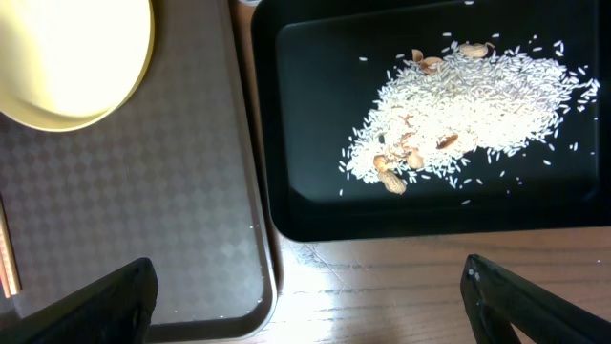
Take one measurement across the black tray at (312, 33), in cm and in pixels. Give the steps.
Actual size ≈ 26.8 cm
Edge pixels: (262, 121), (604, 114)
Apparent size = √((604 - 262)² + (121 - 114)²) = 342 px
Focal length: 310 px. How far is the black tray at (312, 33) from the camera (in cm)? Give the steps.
Depth = focal length × actual size / apparent size = 310 × 26.8 / 342 = 24.3 cm
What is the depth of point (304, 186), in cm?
27.4
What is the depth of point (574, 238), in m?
0.254
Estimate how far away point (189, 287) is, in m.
0.297
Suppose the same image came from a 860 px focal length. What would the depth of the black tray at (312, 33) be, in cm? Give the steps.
Depth = focal length × actual size / apparent size = 860 × 26.8 / 342 = 67.4 cm
